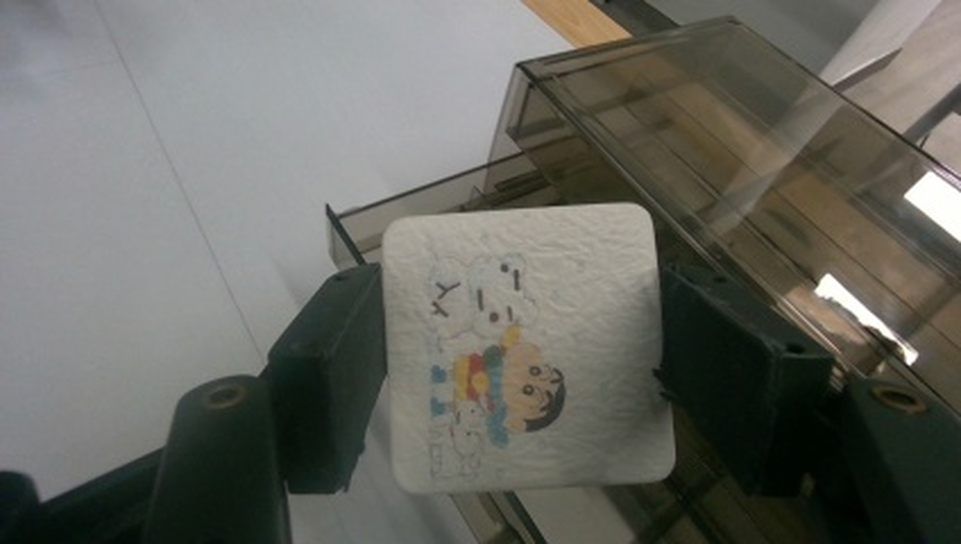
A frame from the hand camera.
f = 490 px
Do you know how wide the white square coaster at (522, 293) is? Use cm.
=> 4.8 cm
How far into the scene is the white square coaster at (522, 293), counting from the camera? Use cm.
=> 8.8 cm
